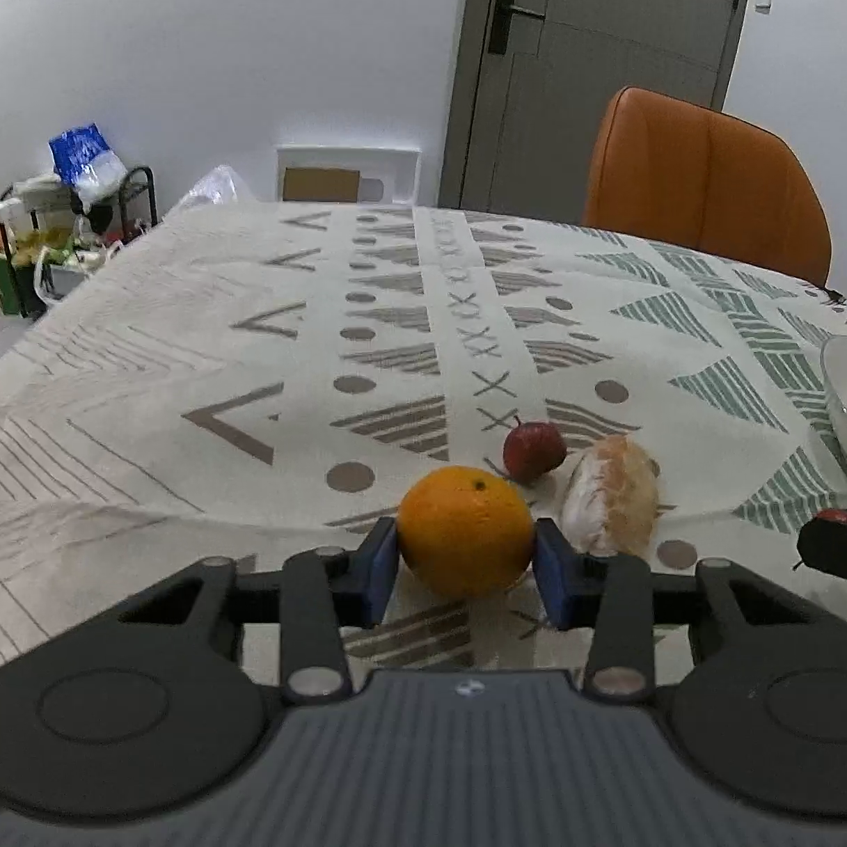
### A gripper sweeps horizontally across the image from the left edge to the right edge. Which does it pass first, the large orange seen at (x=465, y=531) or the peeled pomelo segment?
The large orange

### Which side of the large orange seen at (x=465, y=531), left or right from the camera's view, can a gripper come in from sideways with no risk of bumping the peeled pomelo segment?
Left

